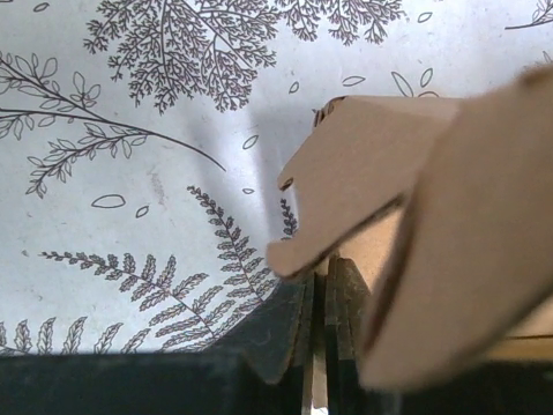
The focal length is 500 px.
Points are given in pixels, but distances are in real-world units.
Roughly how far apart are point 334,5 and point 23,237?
112 millimetres

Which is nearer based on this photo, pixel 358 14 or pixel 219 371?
pixel 219 371

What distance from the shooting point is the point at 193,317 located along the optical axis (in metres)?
0.155

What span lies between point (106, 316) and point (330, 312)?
0.259 ft

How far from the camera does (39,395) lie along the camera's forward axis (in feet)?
0.111

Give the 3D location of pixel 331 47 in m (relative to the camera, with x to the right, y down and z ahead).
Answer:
(0.017, -0.050, 0.153)

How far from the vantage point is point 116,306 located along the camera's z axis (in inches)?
5.92

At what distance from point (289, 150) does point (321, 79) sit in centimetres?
2.5

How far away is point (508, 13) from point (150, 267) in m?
0.146

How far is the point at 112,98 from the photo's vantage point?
0.470 ft

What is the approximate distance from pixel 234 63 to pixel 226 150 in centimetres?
2.6

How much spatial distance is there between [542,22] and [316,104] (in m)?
0.090

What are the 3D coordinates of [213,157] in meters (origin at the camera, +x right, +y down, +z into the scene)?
(-0.018, -0.015, 0.150)

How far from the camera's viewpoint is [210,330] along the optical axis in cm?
15.7

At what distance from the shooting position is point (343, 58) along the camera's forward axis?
15.4 cm

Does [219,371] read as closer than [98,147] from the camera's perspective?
Yes

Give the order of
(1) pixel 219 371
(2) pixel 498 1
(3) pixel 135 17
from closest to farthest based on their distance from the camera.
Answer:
(1) pixel 219 371, (3) pixel 135 17, (2) pixel 498 1

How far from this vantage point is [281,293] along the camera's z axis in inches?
4.38

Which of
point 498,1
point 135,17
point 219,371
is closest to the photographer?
point 219,371

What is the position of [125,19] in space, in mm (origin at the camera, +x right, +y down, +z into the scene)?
(-41, -52, 141)

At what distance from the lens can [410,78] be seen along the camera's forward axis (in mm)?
160

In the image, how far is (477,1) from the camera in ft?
0.529
